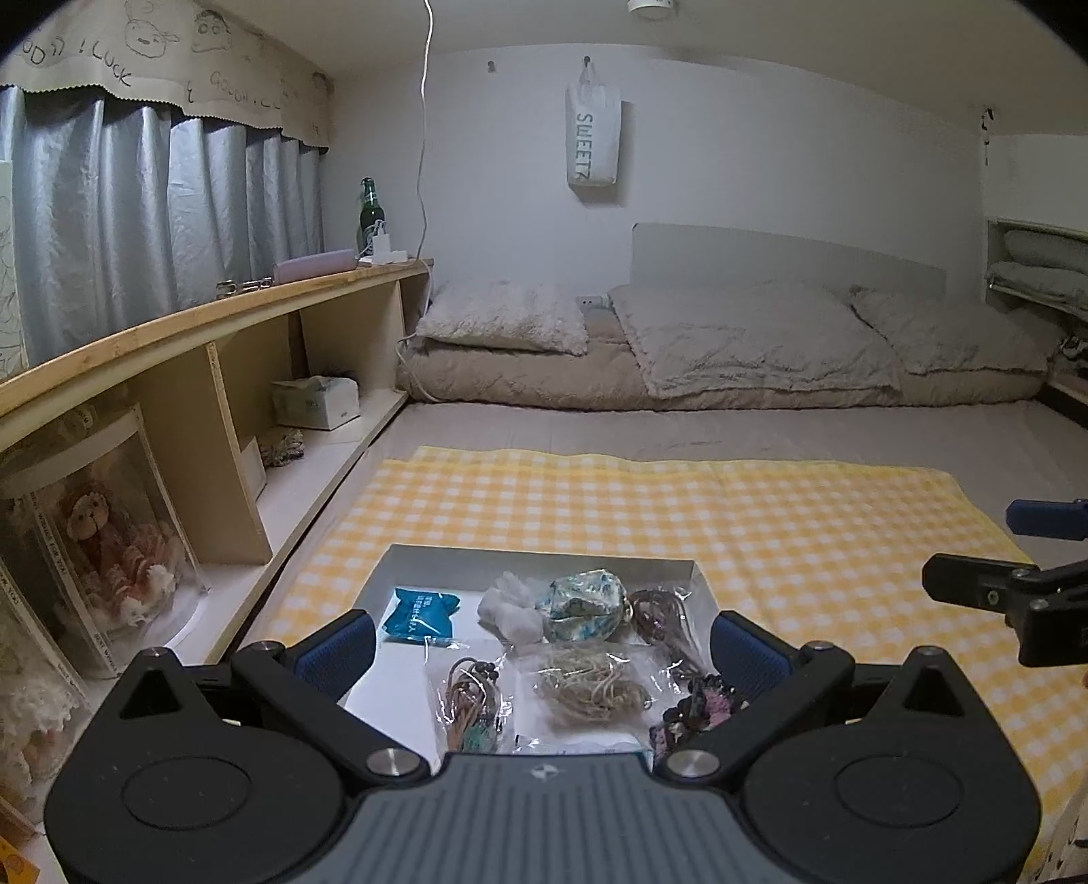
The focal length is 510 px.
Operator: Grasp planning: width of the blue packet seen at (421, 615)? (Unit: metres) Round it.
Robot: 0.06
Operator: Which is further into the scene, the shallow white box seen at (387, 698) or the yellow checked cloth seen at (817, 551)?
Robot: yellow checked cloth
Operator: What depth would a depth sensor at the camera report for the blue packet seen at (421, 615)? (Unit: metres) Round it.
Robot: 0.45
